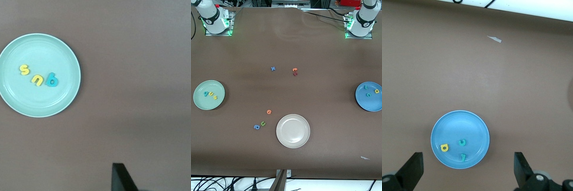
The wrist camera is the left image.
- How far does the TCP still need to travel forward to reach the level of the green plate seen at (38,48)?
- Approximately 0.391 metres.
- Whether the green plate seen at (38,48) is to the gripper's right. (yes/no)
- no
